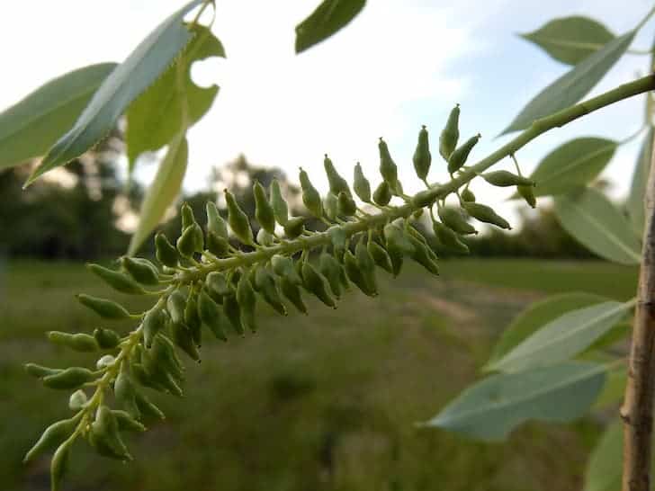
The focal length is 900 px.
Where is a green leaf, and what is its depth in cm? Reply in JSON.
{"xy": [523, 399], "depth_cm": 14.0}
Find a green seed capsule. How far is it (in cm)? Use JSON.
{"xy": [246, 303], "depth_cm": 8.4}
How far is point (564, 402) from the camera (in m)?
0.139
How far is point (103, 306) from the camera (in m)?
0.084
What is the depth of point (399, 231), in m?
0.083
